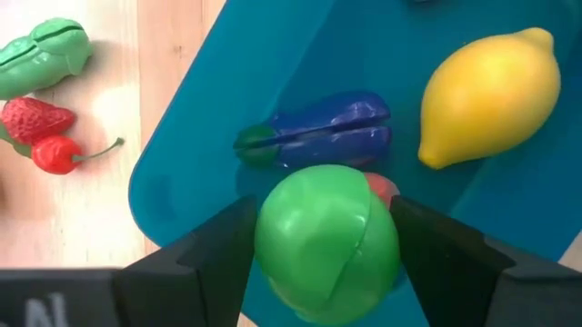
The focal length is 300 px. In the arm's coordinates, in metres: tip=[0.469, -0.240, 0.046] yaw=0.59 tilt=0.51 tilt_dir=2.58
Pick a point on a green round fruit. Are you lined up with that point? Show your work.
Green round fruit: pixel (325, 238)
Spot straight below the gripper: (319, 212)
Error right in the picture ≈ 0.005 m
Error up in the picture ≈ -0.005 m
Picture right, in the arm's axes = (cos(yaw), sin(yaw)) = (cos(0.59), sin(0.59)) = (0.831, 0.556)
Picture up, in the arm's axes = (-sin(yaw), cos(yaw)) = (-0.556, 0.831)
Move = error right × picture right + error up × picture up = 0.005 × (0.831, 0.556) + (-0.005) × (-0.556, 0.831) = (0.007, -0.001) m
New position = tip + move = (0.469, -0.240) + (0.007, -0.001) = (0.476, -0.241) m
Length of the move = √(0.007² + (-0.001)²) = 0.007 m
Lined up (within 0.02 m)? 0.007 < 0.02, so yes
